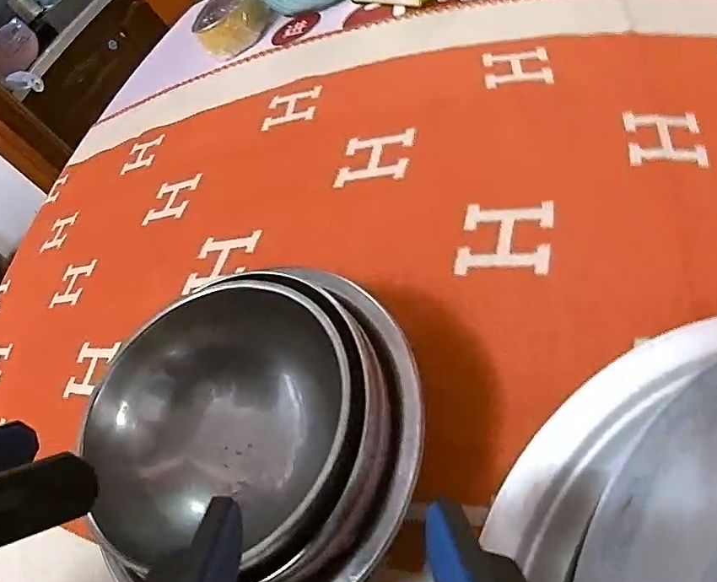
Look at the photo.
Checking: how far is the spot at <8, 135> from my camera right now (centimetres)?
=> The depth at the spot at <8, 135> is 106.5 cm.
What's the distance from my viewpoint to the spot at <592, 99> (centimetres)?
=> As far as I can tell, the spot at <592, 99> is 27.6 cm from the camera.
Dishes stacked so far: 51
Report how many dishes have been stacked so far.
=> 51 dishes
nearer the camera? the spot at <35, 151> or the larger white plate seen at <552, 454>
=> Between the larger white plate seen at <552, 454> and the spot at <35, 151>, the nearer to the camera turns out to be the larger white plate seen at <552, 454>.
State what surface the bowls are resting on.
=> They are on a table covered with a patterned cloth.
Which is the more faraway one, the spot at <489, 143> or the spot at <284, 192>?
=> Depth comparison of the spot at <489, 143> and the spot at <284, 192>: the farther is the spot at <284, 192>.
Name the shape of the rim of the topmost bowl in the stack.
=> Round.
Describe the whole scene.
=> A stack of dark, shiny metal bowls sits on a table covered with an orange cloth that has a pale H pattern. Silvery round dishes are partly visible at the lower right, and dark gripper parts show along the bottom and left edges. A roll of yellowish tape and some other items are near the top of the view.
